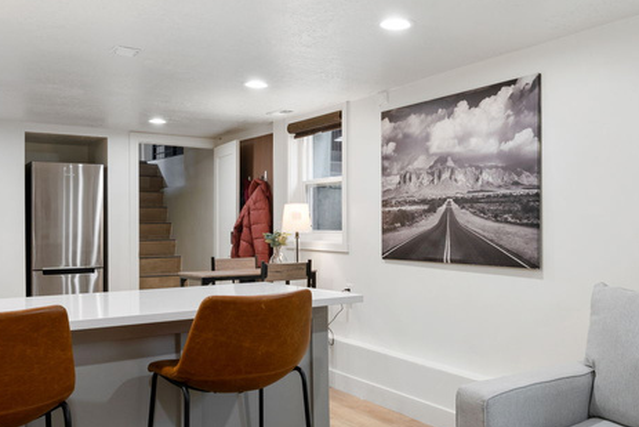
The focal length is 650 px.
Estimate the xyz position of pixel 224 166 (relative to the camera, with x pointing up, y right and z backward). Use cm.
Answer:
(49, -96, -716)

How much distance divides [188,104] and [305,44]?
2143 mm

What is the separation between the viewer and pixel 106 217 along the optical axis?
22.8 feet

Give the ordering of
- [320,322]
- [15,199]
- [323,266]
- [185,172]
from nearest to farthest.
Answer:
[320,322] < [323,266] < [15,199] < [185,172]

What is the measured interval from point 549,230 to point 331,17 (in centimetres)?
160

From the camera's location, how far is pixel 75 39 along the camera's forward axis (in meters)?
3.73

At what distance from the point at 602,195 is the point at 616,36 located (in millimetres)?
792

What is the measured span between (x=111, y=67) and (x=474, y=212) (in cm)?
243

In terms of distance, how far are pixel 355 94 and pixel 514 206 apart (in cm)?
178

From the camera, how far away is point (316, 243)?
5.62 m

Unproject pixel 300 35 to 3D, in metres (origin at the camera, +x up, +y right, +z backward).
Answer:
(0.93, -0.08, -3.49)

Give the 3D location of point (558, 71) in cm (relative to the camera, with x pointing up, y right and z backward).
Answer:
(77, 130, -337)

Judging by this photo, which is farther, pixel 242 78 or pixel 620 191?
pixel 242 78

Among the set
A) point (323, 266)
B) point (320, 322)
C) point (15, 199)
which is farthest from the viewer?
point (15, 199)

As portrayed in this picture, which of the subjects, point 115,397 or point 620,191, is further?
point 620,191

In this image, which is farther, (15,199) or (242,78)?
(15,199)

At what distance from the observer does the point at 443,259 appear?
13.6 ft

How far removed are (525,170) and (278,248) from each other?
2.85 m

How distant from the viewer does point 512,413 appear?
2.22m

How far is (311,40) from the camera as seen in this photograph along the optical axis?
3.58 meters

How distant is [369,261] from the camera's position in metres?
4.94

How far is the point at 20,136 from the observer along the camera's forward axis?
21.6 feet

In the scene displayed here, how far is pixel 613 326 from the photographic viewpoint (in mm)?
2459
